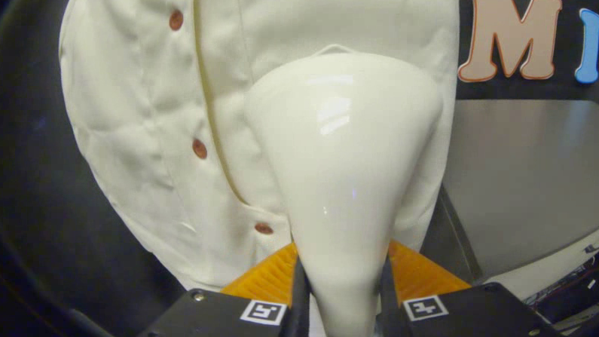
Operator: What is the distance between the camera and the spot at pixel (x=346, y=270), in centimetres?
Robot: about 10.0 centimetres
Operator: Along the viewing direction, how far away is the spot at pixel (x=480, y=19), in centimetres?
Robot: about 28.9 centimetres
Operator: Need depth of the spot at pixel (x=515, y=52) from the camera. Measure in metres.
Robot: about 0.308 metres
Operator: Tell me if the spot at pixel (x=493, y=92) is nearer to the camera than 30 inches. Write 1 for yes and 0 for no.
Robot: 1
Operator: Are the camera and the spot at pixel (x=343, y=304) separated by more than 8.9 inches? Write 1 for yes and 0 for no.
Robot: 0
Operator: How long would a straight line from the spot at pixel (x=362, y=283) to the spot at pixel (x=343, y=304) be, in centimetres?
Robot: about 1.9 centimetres
